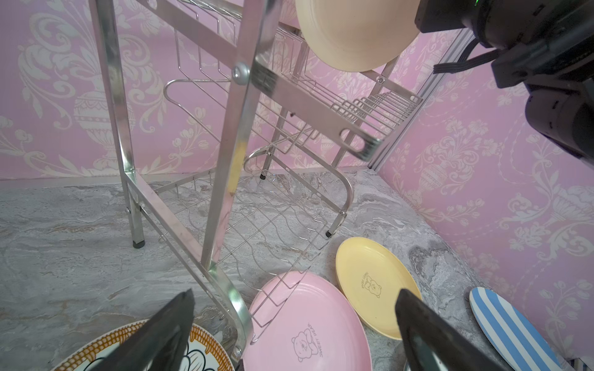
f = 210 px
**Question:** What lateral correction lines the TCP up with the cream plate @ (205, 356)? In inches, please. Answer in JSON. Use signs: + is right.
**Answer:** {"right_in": -4.2}

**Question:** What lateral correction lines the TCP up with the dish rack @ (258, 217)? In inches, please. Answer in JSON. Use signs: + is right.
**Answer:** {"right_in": -3.1}

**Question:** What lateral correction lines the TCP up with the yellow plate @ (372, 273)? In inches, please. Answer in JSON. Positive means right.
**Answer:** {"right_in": 7.1}

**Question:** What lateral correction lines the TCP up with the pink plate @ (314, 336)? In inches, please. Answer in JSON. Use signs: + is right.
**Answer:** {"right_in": 1.4}

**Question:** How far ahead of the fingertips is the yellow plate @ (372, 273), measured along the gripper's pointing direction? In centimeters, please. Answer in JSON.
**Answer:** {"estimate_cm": 27.4}

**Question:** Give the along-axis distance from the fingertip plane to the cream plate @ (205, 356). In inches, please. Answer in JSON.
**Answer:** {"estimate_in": 3.1}

